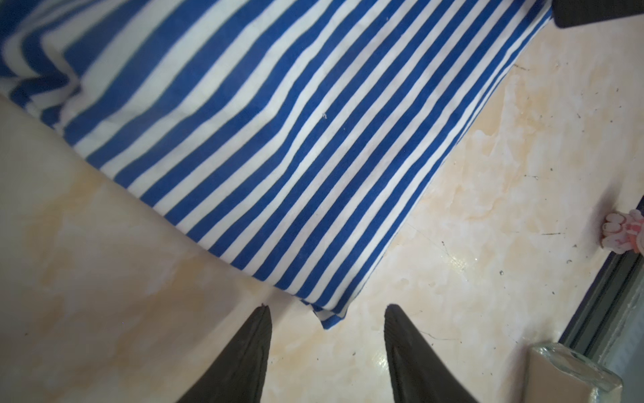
Input: With depth held fixed, what translation aligns the gripper with the striped cloth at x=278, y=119?
Output: 1.9 centimeters to the left, then 7.2 centimeters up
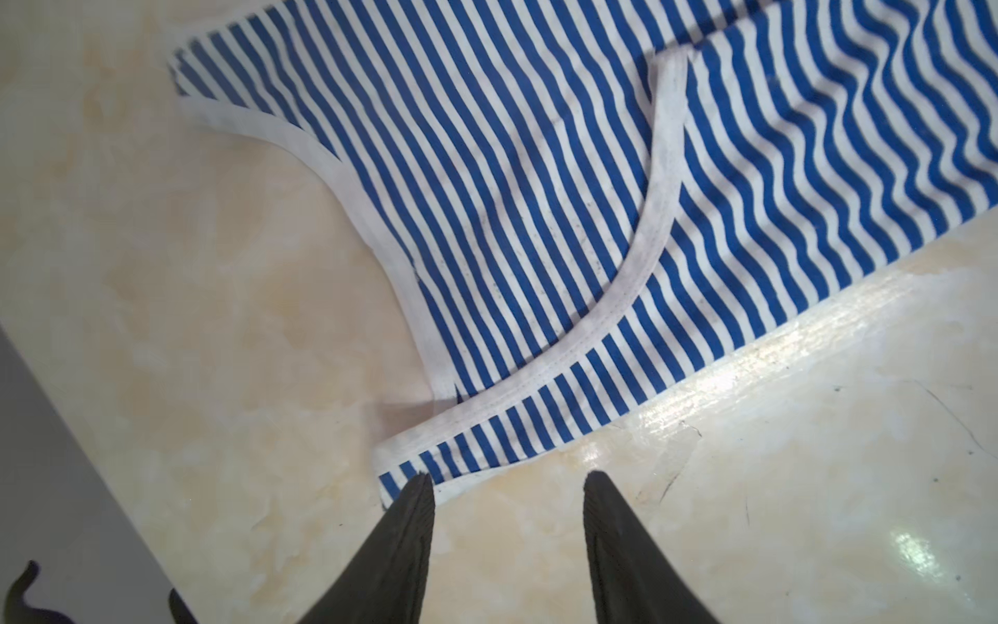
Input: With depth held fixed, what translation aligns the gripper with the striped cloth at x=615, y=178?
Output: 5.0 centimeters to the right, then 6.4 centimeters up
